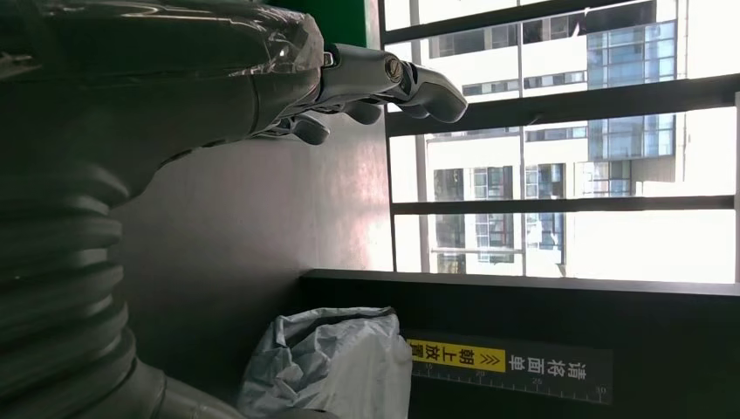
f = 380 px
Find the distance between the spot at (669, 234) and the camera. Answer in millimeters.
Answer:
The camera is 1793 mm from the spot at (669, 234).
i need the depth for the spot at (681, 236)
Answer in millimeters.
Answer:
Close to 1771 mm.
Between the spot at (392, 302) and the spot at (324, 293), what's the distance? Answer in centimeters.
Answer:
They're about 7.2 cm apart.
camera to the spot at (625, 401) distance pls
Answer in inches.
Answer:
11.2 in or so.
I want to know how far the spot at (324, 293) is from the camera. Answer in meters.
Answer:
The camera is 0.377 m from the spot at (324, 293).
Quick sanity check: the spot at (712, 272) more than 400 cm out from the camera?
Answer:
no
